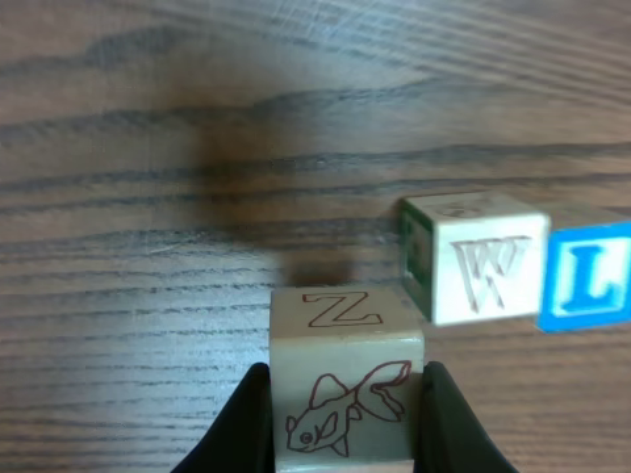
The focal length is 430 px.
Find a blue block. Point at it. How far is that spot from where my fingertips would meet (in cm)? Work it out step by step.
Where the fingertips would meet: at (334, 388), depth ≈ 9.5 cm
Blue block: at (596, 264), depth ≈ 11.2 cm
Ahead = object depth − fingertip depth = 11.2 − 9.5 = 1.7 cm
Right of the fingertips ≈ 6.9 cm
Down from the fingertips ≈ -2.6 cm
Straight-line distance = √(ahead² + right² + down²) = √(1.7² + 6.9² + (-2.6)²) = 7.6 cm
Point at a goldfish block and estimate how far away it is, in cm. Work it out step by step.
Pixel: (347, 346)
Opposite edges: (271, 380), (421, 375)
Size in pixels = √((421 − 271)² + (380 − 375)²) = 150 px
Physical size ≈ 2.9 cm
Distance from the camera = focal length × physical size ÷ size in pixels = 430 × 2.9 ÷ 150 = 8.3 cm
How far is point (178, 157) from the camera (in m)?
0.12
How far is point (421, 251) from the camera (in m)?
0.11
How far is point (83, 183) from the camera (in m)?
0.12
